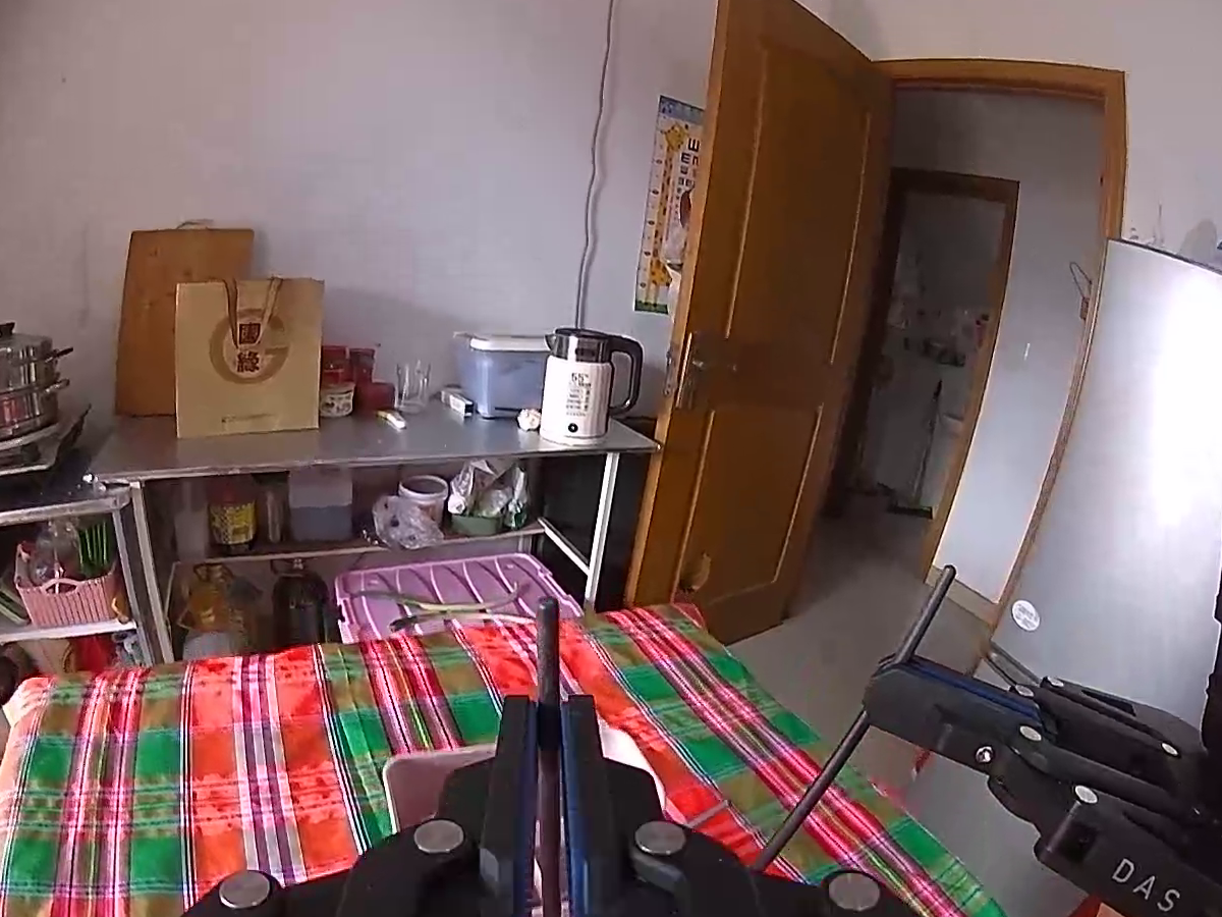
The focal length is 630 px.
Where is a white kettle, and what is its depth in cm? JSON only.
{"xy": [579, 378], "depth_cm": 126.4}
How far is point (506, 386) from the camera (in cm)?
144.7
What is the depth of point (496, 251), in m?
1.49
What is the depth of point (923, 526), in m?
3.43
